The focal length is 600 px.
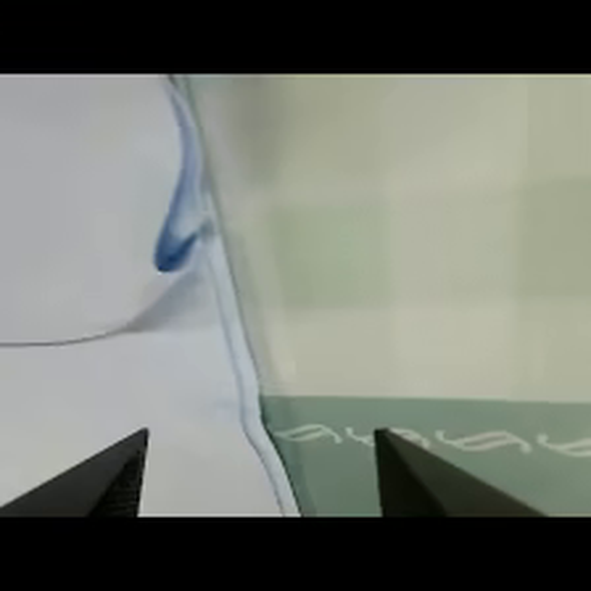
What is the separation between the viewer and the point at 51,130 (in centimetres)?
23.6

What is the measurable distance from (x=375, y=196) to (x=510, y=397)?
0.09m

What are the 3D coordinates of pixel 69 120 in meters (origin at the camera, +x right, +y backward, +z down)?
(-0.071, -0.230, -0.079)

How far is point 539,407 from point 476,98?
0.11 m

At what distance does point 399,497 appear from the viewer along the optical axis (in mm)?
173

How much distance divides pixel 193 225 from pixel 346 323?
71mm

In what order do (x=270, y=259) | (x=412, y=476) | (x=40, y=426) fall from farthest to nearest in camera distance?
(x=40, y=426) → (x=270, y=259) → (x=412, y=476)

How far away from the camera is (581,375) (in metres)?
0.21

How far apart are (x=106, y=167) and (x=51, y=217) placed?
0.04m

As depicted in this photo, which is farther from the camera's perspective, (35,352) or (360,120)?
(35,352)

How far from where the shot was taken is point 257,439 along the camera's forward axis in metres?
0.29

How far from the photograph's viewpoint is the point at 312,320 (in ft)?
0.79

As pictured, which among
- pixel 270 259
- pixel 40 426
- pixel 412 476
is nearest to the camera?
pixel 412 476

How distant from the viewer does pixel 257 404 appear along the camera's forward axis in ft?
0.90

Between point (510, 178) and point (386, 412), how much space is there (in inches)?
4.18

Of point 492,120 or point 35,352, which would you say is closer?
point 492,120

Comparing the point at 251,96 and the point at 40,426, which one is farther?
the point at 40,426

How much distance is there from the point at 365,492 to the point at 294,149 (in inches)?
6.24

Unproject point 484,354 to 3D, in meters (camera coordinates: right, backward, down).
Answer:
(0.083, -0.220, 0.010)

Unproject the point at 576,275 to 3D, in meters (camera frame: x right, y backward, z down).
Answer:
(0.102, -0.194, -0.017)

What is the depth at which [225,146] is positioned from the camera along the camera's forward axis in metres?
0.21

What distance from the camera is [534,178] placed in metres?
0.18

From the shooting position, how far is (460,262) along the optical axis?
8.10 inches
